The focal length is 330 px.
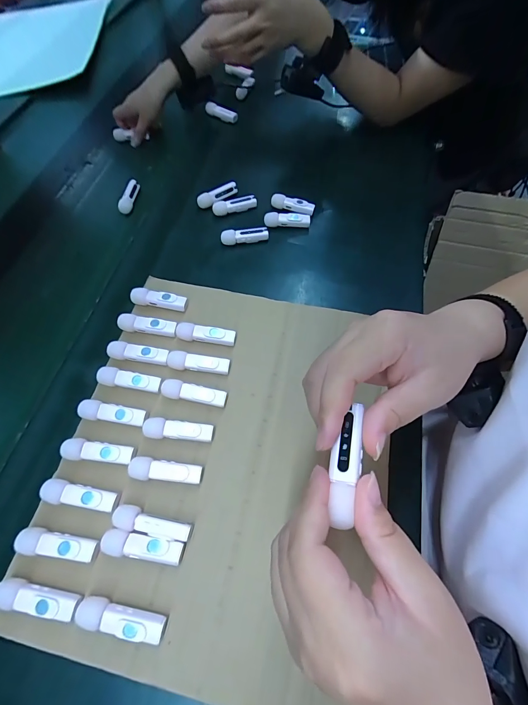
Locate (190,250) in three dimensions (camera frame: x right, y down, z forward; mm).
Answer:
(-105, -146, 469)

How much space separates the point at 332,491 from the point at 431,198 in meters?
0.724

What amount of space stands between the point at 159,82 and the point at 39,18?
1047 mm

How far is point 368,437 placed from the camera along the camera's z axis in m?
0.177

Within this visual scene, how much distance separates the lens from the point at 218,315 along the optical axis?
38.3cm

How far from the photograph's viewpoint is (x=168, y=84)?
1.691 feet

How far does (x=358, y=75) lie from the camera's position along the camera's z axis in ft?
1.650

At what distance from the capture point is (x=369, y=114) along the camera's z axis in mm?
565

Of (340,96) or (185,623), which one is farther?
(340,96)

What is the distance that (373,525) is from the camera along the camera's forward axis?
0.151 m

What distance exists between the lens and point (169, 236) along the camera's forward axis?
48.7 centimetres

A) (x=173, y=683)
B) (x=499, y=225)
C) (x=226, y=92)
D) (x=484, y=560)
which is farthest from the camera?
(x=226, y=92)

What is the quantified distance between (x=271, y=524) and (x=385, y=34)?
3.001ft

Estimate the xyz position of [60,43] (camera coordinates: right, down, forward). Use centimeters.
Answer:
(-70.6, -107.2, 113.7)

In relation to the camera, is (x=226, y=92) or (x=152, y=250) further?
(x=226, y=92)

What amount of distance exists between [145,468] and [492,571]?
0.265 m

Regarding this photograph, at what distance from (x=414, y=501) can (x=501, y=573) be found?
0.308 ft

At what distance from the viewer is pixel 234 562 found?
0.270m

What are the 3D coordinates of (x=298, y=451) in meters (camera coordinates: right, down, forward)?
(0.033, 0.093, 0.310)

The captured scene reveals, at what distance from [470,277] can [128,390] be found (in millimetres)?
604

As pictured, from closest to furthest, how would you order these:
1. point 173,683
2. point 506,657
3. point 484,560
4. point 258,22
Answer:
point 506,657
point 484,560
point 173,683
point 258,22

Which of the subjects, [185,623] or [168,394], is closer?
[185,623]

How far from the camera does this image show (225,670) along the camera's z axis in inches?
9.35
